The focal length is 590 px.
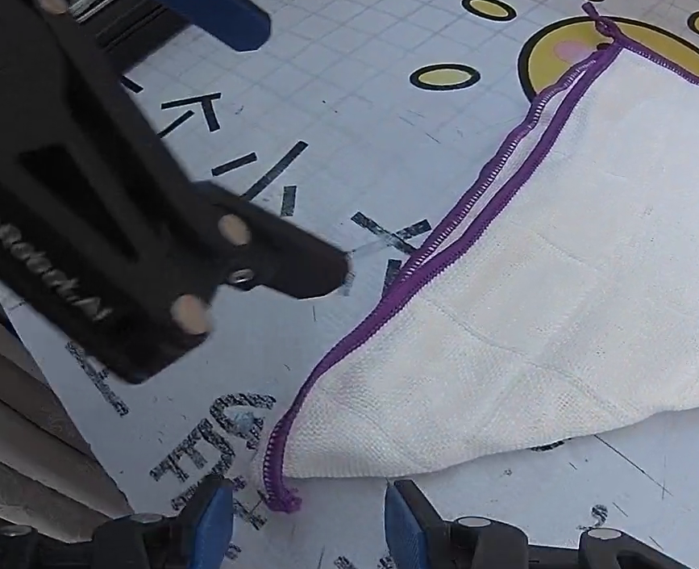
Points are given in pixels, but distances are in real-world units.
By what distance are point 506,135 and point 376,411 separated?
13.7cm

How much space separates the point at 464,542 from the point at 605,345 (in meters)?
0.12

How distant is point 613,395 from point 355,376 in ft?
0.29

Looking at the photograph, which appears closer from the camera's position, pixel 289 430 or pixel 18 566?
pixel 18 566

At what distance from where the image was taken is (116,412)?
0.691 ft

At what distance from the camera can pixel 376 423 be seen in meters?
0.19

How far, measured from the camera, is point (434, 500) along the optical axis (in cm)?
17.6

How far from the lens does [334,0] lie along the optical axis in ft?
1.11

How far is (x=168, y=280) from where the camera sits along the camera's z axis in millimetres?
90

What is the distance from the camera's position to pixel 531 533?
16.5 centimetres

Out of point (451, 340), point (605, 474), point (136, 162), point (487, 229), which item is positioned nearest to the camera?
point (136, 162)

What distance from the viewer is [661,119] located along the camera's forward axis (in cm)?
24.5

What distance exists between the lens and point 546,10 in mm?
304

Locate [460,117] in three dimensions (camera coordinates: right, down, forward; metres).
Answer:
(0.051, -0.076, 0.264)

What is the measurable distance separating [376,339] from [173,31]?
257 mm

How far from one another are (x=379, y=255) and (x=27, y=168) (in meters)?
0.16

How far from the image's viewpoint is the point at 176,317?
0.294 feet

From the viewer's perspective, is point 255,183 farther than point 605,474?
Yes

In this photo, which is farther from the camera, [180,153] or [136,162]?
[180,153]

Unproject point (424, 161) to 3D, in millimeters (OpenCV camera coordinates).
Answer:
(32, -52, 252)

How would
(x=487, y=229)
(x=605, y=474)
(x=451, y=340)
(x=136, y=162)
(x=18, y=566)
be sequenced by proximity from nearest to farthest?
(x=18, y=566) < (x=136, y=162) < (x=605, y=474) < (x=451, y=340) < (x=487, y=229)

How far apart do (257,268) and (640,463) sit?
13.4 cm

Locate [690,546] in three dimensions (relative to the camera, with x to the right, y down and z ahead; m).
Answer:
(0.108, 0.077, 0.152)
